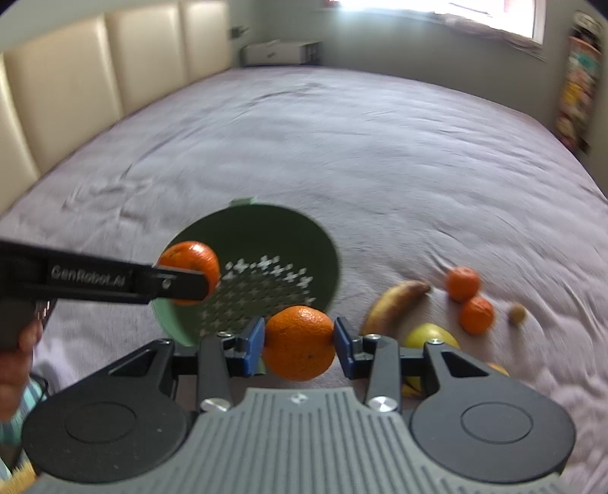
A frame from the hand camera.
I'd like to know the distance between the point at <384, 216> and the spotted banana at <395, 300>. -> 18 centimeters.
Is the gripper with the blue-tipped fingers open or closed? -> Closed around an orange
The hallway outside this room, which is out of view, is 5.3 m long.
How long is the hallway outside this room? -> The hallway outside this room is 5.3 m long.
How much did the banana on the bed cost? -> The photo can't show what the banana cost.
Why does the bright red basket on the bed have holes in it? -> The basket with holes is green, not bright red.
